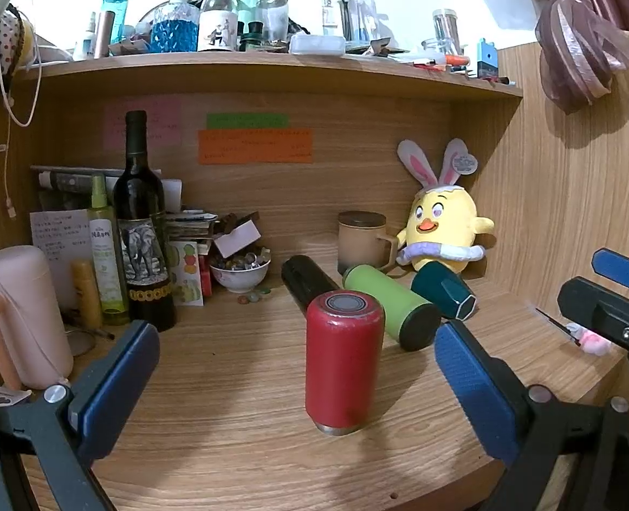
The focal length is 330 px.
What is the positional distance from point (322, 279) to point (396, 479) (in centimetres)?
30.2

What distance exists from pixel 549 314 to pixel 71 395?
609 mm

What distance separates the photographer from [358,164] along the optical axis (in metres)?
0.638

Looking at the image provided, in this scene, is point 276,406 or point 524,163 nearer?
point 276,406

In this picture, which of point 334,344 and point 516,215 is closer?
point 334,344

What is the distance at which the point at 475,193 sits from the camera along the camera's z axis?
61.8 centimetres

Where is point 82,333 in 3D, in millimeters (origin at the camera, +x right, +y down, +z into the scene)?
(-327, 119, 382)

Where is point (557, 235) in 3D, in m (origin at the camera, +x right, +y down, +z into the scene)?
(0.394, -0.023, 0.434)

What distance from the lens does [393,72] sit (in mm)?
376

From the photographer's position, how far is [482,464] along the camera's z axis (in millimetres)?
221

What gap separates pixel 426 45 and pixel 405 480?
64.1 cm

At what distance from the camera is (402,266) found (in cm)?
68.2

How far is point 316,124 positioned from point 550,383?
566mm

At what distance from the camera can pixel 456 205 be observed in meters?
0.571

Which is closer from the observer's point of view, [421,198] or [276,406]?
[276,406]

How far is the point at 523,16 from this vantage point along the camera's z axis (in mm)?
423

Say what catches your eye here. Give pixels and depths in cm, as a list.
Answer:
- red cup (343, 360): 23.6 cm
- desk (244, 502): 19.7 cm

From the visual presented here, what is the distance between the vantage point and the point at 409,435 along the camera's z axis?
26.8 centimetres
